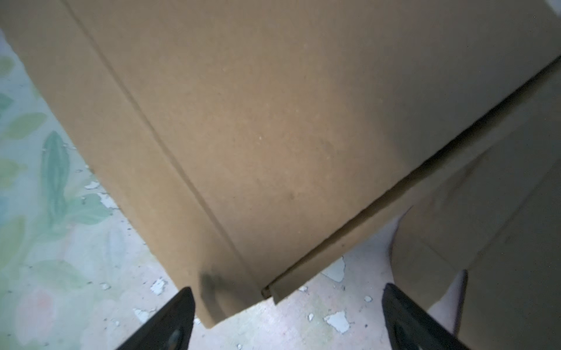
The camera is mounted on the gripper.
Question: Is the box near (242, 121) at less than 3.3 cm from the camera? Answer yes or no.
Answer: No

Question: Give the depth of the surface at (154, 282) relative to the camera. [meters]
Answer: 0.15 m

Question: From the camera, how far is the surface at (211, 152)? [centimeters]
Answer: 8 cm

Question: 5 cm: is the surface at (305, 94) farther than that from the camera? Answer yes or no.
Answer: Yes

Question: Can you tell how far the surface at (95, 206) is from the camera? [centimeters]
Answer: 15 cm

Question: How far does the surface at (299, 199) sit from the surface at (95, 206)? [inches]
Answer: 6 in

